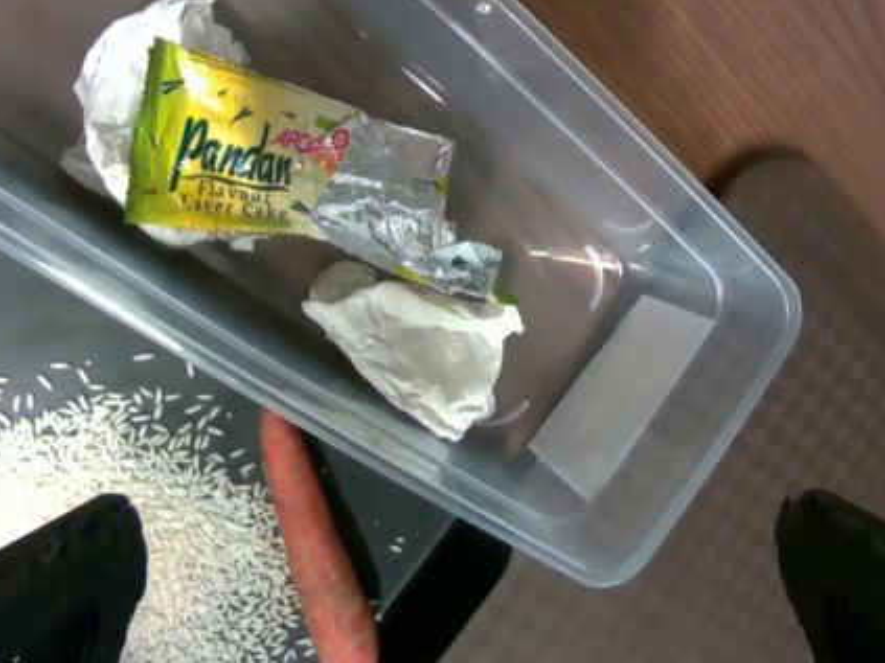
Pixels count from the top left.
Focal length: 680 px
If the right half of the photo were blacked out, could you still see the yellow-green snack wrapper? yes
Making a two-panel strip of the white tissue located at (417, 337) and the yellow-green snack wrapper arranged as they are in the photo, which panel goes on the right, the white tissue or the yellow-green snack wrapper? the white tissue
